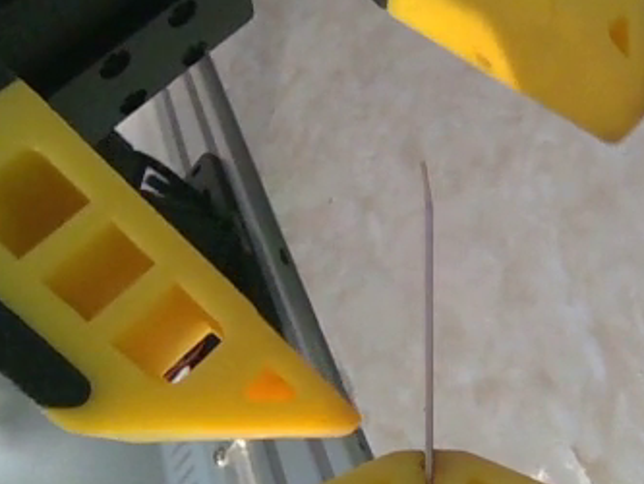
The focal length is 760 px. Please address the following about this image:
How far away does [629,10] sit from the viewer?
0.119 meters

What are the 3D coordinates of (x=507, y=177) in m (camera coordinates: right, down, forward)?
(0.087, -0.030, 0.347)

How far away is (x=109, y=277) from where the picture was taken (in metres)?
0.104

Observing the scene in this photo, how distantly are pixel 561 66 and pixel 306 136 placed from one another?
375 millimetres

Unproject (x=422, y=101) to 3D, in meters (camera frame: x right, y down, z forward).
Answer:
(0.056, -0.078, 0.416)

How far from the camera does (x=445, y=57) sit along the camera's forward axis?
414 millimetres

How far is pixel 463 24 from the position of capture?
140 mm

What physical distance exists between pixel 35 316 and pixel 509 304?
0.254m

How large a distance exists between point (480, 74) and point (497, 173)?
65 mm

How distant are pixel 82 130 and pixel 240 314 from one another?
68mm

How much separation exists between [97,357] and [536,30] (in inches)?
3.31

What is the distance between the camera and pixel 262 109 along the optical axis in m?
0.554

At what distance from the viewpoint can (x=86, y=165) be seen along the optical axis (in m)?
0.098

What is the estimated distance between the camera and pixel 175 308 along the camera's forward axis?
0.341 ft

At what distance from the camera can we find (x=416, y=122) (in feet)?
1.356

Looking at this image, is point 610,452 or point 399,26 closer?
point 610,452

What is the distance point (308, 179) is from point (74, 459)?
10.78 inches

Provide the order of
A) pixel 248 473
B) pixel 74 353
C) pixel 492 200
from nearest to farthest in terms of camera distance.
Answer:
pixel 74 353, pixel 492 200, pixel 248 473

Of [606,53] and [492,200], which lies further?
[492,200]

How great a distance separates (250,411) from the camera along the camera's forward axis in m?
0.102

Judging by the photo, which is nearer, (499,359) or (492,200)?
(499,359)

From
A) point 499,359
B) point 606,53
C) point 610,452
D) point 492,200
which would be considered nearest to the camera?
point 606,53

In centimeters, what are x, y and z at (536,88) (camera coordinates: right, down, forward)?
(3.9, -2.8, 13.4)
